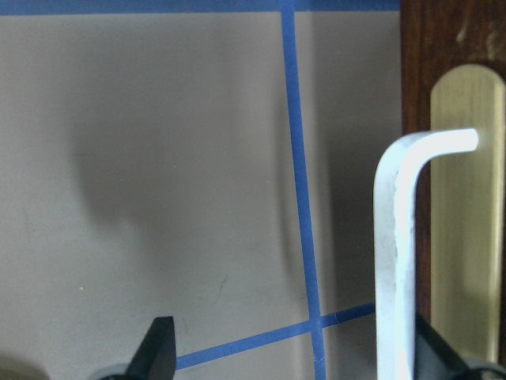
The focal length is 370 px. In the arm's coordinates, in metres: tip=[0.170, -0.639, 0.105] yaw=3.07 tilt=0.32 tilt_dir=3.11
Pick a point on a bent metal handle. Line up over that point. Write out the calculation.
Bent metal handle: pixel (395, 253)
Where the gripper would land: (225, 257)
Error right in the image ≈ 0.027 m
Error up in the image ≈ 0.037 m
Image right, in the arm's axes = (cos(yaw), sin(yaw)) = (cos(3.07), sin(3.07)) = (-0.997, 0.072)
Image up, in the arm's axes = (-sin(yaw), cos(yaw)) = (-0.072, -0.997)
Move = error right × image right + error up × image up = 0.027 × (-0.997, 0.072) + 0.037 × (-0.072, -0.997) = (-0.030, -0.035) m
New position = tip + move = (0.170, -0.639) + (-0.030, -0.035) = (0.140, -0.674) m
Distance to move = √((-0.030)² + (-0.035)²) = 0.046 m
Already lined up (within 0.02 m)? 0.046 ≥ 0.02, so no
